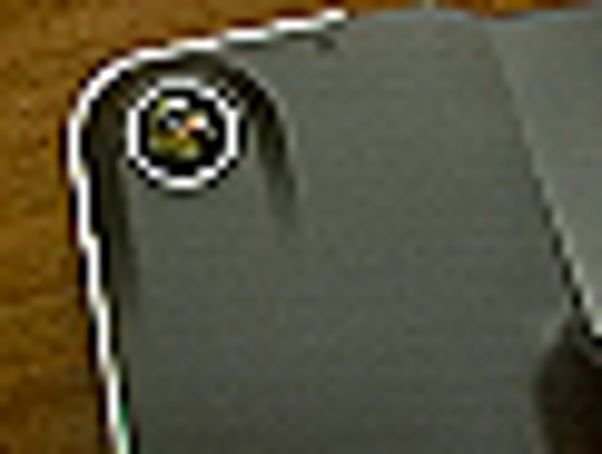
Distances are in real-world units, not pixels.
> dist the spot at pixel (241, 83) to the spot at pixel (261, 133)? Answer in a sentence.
The direct distance between the spot at pixel (241, 83) and the spot at pixel (261, 133) works out to 29 mm.
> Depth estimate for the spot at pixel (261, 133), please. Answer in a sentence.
The distance between the lens and the spot at pixel (261, 133) is 474 mm.
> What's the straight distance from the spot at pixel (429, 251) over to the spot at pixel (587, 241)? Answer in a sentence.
The 3D distance between the spot at pixel (429, 251) and the spot at pixel (587, 241) comes to 99 mm.
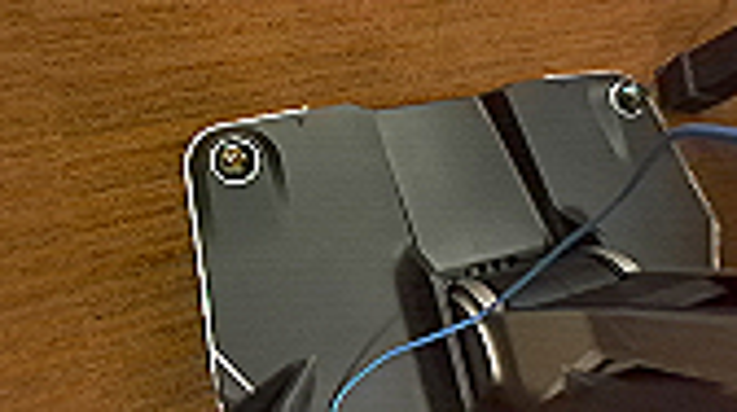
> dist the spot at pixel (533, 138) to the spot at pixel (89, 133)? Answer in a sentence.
The direct distance between the spot at pixel (533, 138) and the spot at pixel (89, 133) works out to 638 mm.
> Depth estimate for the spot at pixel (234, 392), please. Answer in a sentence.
The distance between the lens and the spot at pixel (234, 392) is 391 mm.
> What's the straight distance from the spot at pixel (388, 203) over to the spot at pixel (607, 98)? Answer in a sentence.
The 3D distance between the spot at pixel (388, 203) and the spot at pixel (607, 98) comes to 375 mm.
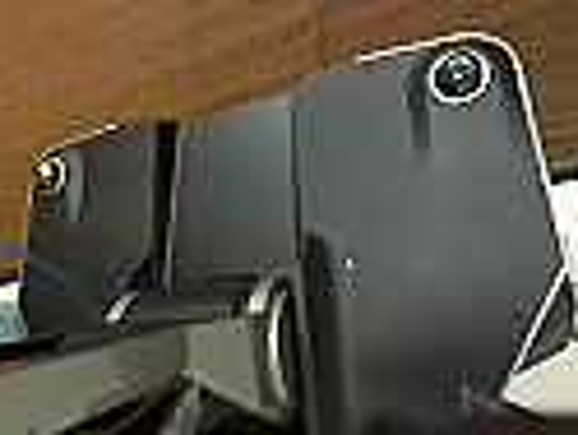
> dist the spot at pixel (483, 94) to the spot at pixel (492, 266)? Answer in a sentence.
The direct distance between the spot at pixel (483, 94) and the spot at pixel (492, 266) works out to 167 mm.
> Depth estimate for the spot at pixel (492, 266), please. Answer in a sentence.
The distance between the lens and the spot at pixel (492, 266) is 389 mm.
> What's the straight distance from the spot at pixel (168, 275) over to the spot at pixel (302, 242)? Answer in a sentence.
The 3D distance between the spot at pixel (168, 275) and the spot at pixel (302, 242) comes to 191 mm.
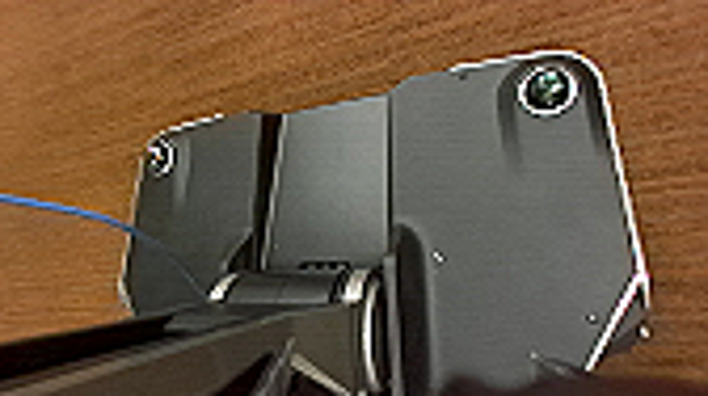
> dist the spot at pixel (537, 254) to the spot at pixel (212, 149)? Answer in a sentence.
The direct distance between the spot at pixel (537, 254) and the spot at pixel (212, 149) works out to 462 mm.
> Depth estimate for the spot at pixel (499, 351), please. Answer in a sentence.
The distance between the lens and the spot at pixel (499, 351) is 372 mm.
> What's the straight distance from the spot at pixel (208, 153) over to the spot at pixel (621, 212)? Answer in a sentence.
The 3D distance between the spot at pixel (208, 153) and the spot at pixel (621, 212) comes to 531 mm.
